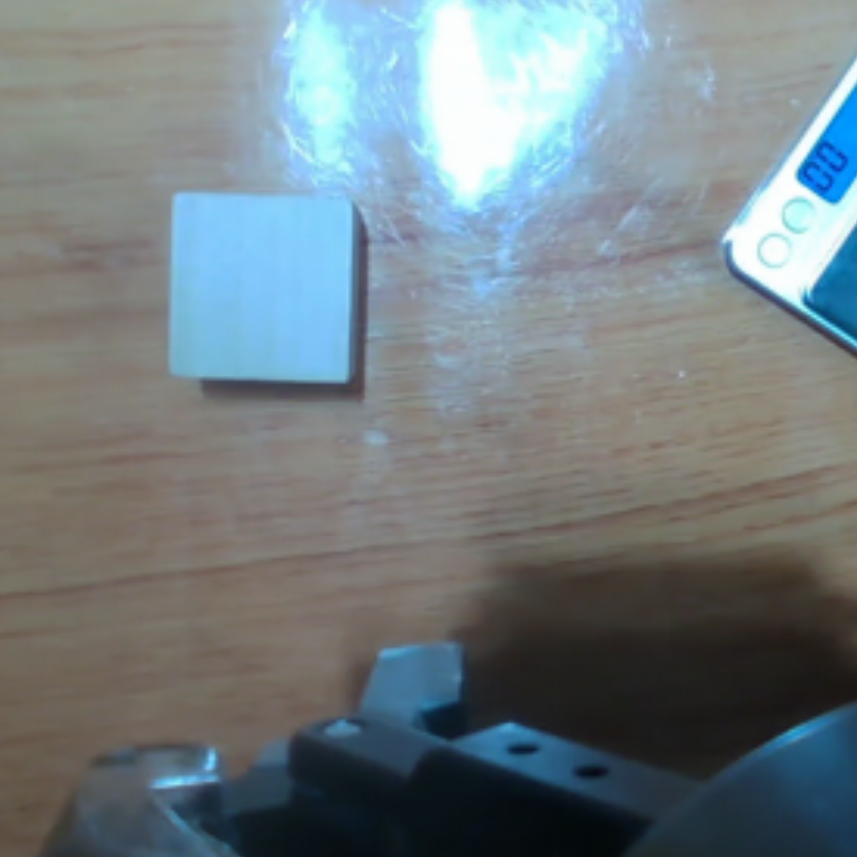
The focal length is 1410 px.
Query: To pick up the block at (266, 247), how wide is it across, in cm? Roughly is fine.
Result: 5 cm
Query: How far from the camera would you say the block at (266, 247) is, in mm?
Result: 379 mm
